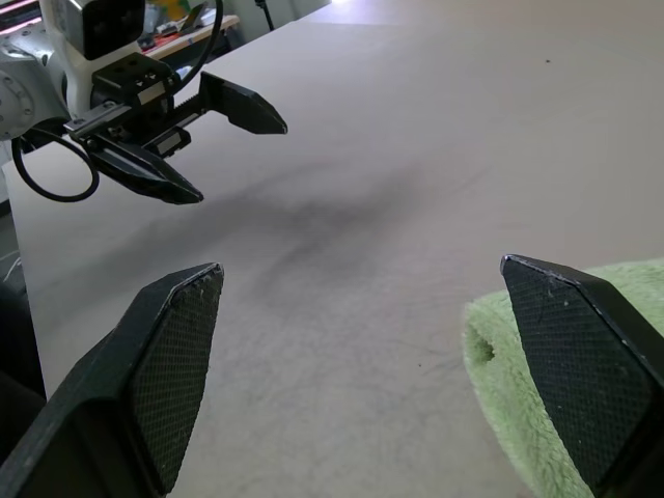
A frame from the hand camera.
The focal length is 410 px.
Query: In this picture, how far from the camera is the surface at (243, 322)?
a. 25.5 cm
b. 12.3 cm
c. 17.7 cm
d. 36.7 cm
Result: a. 25.5 cm
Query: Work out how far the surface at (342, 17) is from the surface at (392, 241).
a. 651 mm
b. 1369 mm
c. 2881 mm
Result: a. 651 mm
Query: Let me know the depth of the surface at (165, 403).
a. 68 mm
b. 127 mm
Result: a. 68 mm
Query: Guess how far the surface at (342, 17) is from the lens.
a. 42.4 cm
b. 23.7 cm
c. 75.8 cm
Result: c. 75.8 cm
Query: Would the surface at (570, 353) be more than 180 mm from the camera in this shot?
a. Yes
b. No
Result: b. No
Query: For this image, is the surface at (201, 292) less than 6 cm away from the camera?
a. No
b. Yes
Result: a. No
